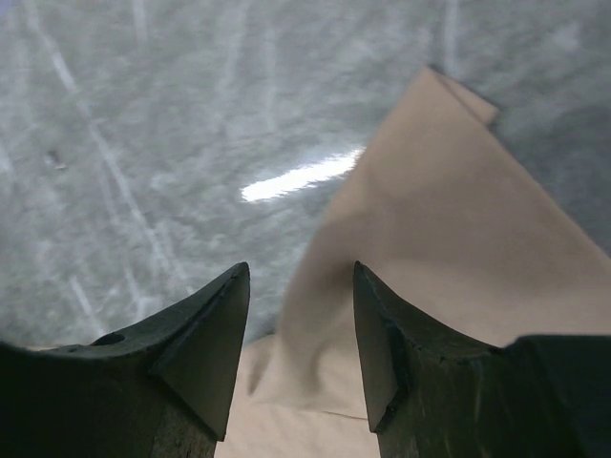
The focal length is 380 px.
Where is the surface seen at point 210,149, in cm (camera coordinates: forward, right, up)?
(19.0, -5.2, 4.0)

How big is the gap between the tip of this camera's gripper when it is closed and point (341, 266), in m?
0.027

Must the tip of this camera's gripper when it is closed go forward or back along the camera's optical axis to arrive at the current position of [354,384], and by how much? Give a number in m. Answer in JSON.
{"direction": "forward", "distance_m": 0.028}

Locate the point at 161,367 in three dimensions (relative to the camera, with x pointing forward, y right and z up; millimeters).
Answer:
(66, -27, -25)

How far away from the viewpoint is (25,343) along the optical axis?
0.332 metres

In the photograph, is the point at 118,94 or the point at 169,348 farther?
the point at 118,94

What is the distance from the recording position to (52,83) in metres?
0.224

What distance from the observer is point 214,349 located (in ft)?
0.326

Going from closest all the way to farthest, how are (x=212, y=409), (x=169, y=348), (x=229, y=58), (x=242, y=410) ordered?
(x=169, y=348) → (x=212, y=409) → (x=229, y=58) → (x=242, y=410)

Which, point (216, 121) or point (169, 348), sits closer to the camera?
point (169, 348)

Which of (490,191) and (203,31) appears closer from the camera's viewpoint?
(490,191)

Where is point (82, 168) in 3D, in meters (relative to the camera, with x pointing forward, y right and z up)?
(0.234, -0.145, 0.037)

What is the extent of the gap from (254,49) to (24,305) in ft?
0.989

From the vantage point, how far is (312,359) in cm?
17.7

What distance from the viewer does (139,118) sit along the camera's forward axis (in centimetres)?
20.4

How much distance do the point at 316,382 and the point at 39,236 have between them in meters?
0.236

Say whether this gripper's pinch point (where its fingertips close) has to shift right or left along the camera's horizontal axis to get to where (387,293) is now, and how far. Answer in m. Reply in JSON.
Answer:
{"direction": "right", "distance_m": 0.027}

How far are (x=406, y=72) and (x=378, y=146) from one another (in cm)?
2.9

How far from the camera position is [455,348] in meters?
0.068

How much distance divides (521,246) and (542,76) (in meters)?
0.061

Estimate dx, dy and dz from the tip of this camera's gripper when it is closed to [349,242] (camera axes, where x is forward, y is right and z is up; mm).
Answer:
(16, 21, 12)

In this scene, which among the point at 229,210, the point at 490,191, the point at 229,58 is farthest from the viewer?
the point at 229,210

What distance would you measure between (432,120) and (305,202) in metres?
0.066

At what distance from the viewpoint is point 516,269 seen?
0.146 metres

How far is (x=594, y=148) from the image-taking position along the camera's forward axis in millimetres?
126

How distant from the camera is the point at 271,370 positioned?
18.7 cm

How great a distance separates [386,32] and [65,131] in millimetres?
204
